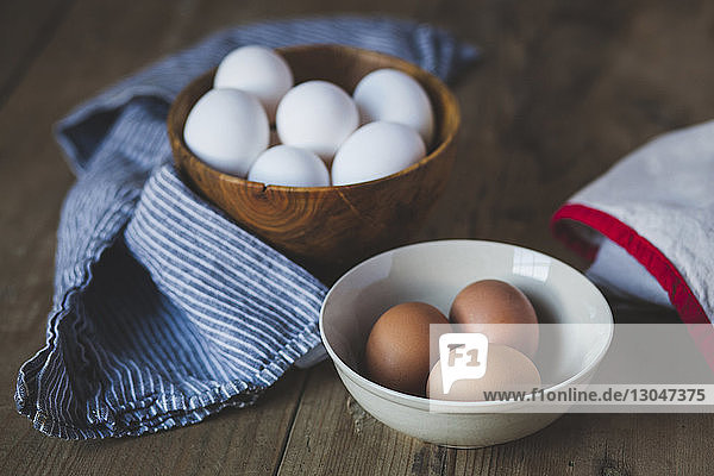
(1) Quick one: depth of the white egg near 376,152?
Solution: 0.658 m
(2) What's the overall length of the bowl rim near 459,404?
Solution: 0.139 m
(3) Measure the width of the wooden bowl near 327,210 from the image.
Solution: 0.149 m
(4) Out of the white ceramic bowl near 439,290 and the egg shell near 493,380, which has the greater longest dimension?
Solution: The white ceramic bowl
